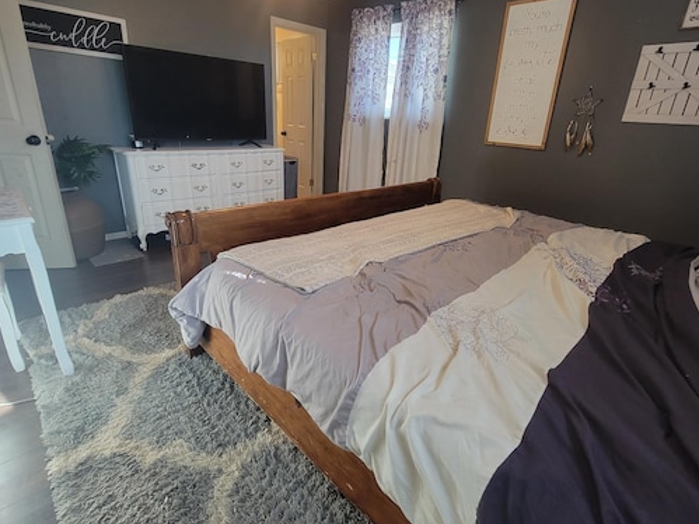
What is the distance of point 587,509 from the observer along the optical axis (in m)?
0.61

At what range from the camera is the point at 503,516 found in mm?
656

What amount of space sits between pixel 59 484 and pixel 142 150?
2.52 m

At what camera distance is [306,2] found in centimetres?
389

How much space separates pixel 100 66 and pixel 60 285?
1.84m

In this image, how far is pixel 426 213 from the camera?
2.12m

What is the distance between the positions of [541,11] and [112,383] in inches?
143

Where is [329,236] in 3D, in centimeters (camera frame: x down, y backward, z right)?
(-12, -171, -9)

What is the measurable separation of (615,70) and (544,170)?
0.77 meters

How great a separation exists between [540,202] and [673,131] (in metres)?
0.91

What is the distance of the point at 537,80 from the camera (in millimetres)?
2784

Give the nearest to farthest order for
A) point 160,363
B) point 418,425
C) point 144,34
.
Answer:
point 418,425, point 160,363, point 144,34

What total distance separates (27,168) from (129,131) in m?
0.97

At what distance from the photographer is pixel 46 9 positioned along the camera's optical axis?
8.64 ft

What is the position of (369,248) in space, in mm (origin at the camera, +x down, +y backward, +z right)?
(-59, -1581, 86)

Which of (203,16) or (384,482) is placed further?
(203,16)

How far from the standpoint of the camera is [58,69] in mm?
2800

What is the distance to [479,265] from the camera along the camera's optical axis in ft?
4.84

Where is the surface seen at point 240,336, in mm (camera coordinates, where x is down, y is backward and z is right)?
(252, -1228, -368)

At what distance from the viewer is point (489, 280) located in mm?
1332

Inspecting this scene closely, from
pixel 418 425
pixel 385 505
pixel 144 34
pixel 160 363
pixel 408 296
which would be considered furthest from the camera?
pixel 144 34

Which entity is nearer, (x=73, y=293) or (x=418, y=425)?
(x=418, y=425)

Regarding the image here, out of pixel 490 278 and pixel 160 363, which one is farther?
pixel 160 363
